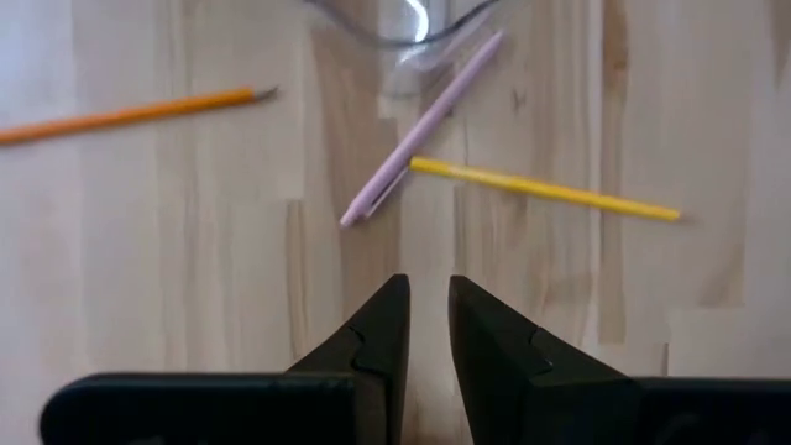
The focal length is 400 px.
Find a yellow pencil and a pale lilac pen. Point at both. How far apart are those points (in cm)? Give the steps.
Yellow pencil: at (429, 166), depth ≈ 23.5 cm
Pale lilac pen: at (391, 172), depth ≈ 23.6 cm
Offset in the image plane ≈ 2.3 cm
Depth offset = 23.6 - 23.5 = 0.1 cm
Distance = sqrt(offset in the image plane^2 + depth offset^2) = sqrt(2.3^2 + 0.1^2) = 2.3 cm
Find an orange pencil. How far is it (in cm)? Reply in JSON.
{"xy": [231, 98], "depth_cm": 23.3}
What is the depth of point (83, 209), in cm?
23.7
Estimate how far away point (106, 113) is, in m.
0.23
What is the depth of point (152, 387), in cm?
3.4
